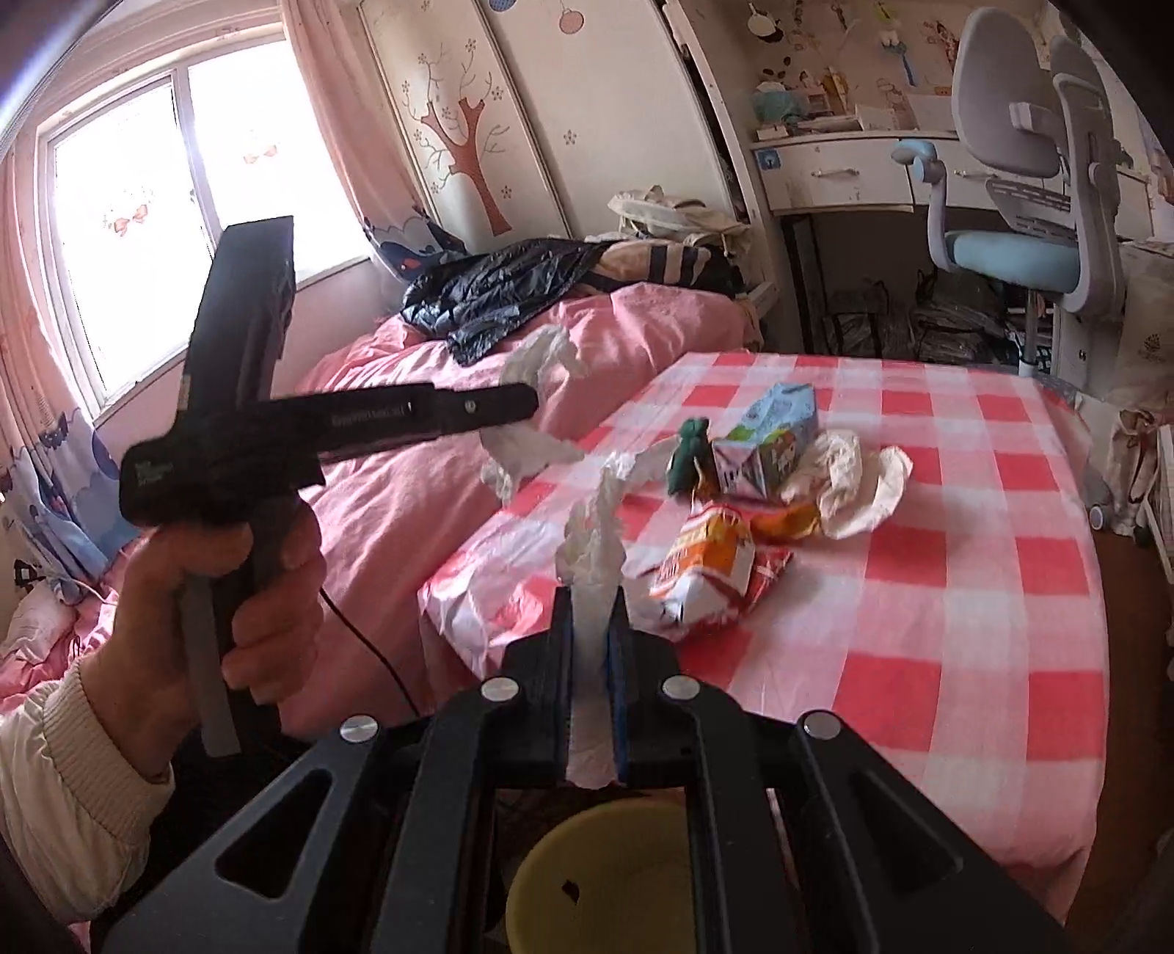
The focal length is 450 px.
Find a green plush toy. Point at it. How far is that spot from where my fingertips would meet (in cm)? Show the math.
Where the fingertips would meet: pixel (590, 617), depth ~ 12.9 cm
Green plush toy: pixel (690, 461), depth ~ 35.0 cm
Forward = object depth - fingertip depth = 35.0 - 12.9 = 22.1 cm
Right of the fingertips ~ 8.1 cm
Down from the fingertips ~ -6.1 cm
Total distance = sqrt(forward**2 + right**2 + down**2) = sqrt(22.1**2 + 8.1**2 + (-6.1)**2) = 24.3 cm
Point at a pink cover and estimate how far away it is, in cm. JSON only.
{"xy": [393, 514], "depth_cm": 40.8}
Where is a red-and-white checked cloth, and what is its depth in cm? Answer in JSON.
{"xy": [952, 630], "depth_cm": 17.8}
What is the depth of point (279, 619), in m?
0.124
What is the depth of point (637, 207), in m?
0.979
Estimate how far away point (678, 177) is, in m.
1.024
